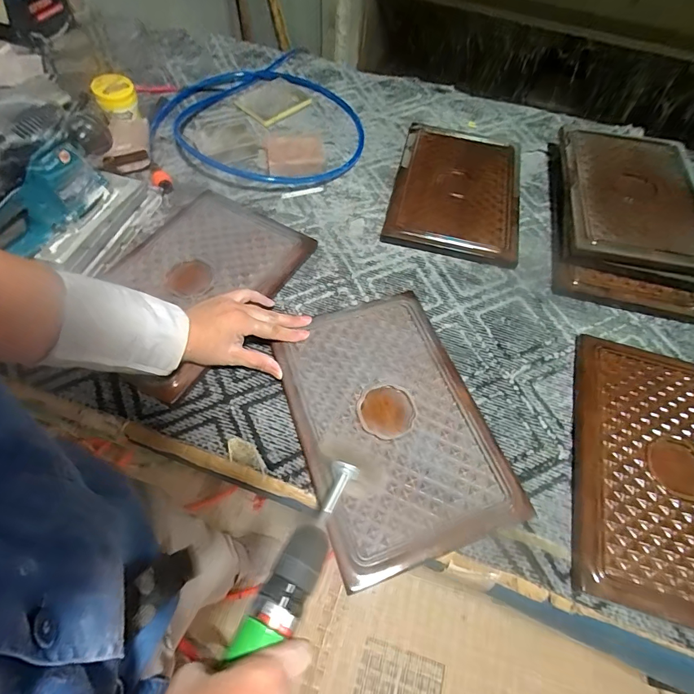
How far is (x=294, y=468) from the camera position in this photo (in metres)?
0.443

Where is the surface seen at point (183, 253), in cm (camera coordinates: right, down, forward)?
(-23.7, -13.6, 57.8)

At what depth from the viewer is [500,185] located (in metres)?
0.686

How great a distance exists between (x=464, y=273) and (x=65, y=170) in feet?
1.805

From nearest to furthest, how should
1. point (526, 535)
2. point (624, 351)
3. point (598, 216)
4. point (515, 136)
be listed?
point (526, 535), point (624, 351), point (598, 216), point (515, 136)

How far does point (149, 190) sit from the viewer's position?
24.98 inches

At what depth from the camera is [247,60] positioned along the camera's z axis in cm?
89.3

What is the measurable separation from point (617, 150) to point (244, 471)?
2.549 feet

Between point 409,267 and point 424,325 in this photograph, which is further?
point 409,267

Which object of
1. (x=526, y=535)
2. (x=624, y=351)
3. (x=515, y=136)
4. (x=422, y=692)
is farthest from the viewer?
(x=422, y=692)

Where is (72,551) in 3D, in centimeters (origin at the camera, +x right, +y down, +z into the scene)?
(-15.1, 11.2, 21.9)

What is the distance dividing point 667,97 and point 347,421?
214.6 centimetres

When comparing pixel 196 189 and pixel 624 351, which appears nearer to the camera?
pixel 624 351

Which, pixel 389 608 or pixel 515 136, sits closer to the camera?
pixel 515 136

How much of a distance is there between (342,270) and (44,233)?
1.304 feet

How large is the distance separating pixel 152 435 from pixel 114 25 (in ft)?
3.298

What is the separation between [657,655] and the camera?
0.400 meters

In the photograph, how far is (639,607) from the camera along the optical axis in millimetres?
384

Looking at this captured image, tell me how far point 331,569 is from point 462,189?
1015 millimetres

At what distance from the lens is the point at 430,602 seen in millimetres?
1086

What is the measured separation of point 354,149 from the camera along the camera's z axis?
29.57 inches

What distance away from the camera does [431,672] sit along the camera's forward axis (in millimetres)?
1017

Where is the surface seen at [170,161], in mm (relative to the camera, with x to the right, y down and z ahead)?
(-318, -336, 720)
